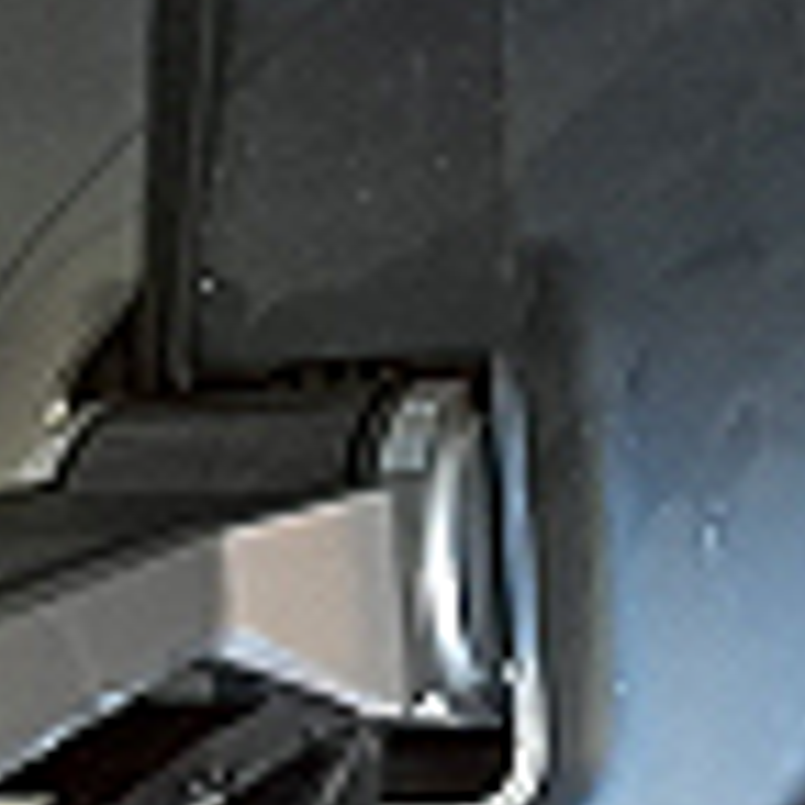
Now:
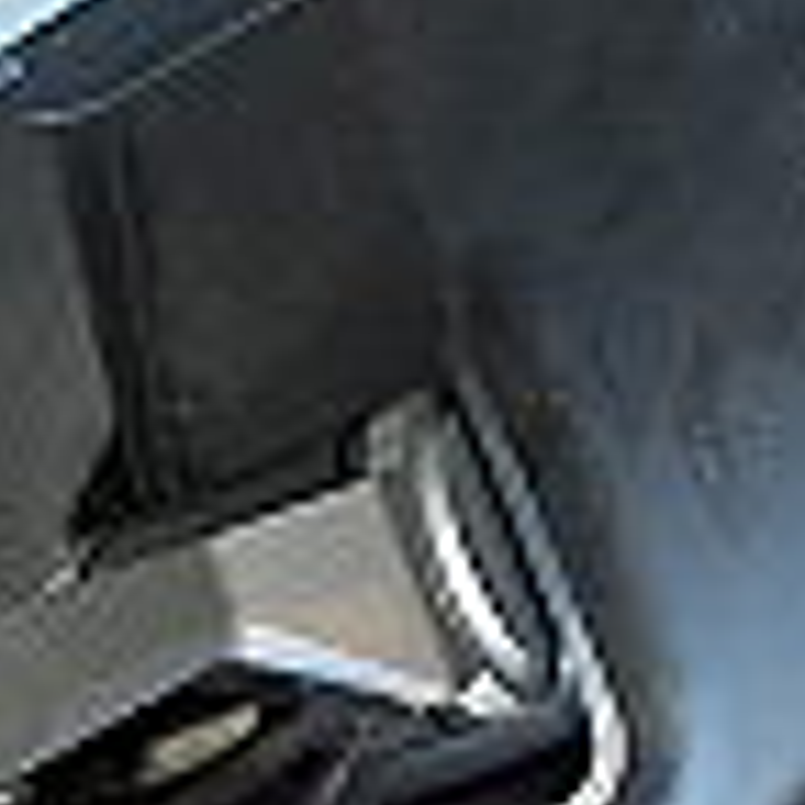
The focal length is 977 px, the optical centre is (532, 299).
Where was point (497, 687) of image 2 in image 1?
[444, 695]
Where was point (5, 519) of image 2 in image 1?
[6, 339]
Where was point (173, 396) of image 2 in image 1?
[202, 273]
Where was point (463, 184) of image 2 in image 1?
[561, 174]
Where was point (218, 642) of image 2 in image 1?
[205, 640]
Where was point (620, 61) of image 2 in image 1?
[761, 106]
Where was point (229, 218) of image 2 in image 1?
[310, 111]
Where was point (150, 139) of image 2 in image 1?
out of view
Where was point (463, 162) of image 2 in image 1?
[568, 151]
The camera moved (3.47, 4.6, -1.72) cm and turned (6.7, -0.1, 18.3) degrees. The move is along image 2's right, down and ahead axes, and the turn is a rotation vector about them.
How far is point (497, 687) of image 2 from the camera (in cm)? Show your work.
Same point in image 1: (444, 695)
Lens distortion: small
Without the rotation = (444, 695) rotated by (-6.7, 0.1, -18.3) degrees = (596, 841)
Parallax in y = 841 - 687 = 154 px
Pixels from centre = 841 - 299 = 542 px
Depth = (focal length * move down - pixels from centre * move ahead) / parallax = (977 * 4.6 - 542 * (-1.72)) / 154 = (4494.2 - (-932.24)) / 154 = 5426.44 / 154 = 35.2 cm
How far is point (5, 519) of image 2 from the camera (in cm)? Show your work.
Same point in image 1: (6, 339)
Lens distortion: small
Without the rotation = (6, 339) rotated by (-6.7, 0.1, -18.3) degrees = (55, 620)
Parallax in y = 620 - 519 = 101 px
Pixels from centre = 620 - 299 = 321 px
Depth = (focal length * move down - pixels from centre * move ahead) / parallax = (977 * 4.6 - 321 * (-1.72)) / 101 = (4494.2 - (-552.12)) / 101 = 5046.32 / 101 = 50.0 cm
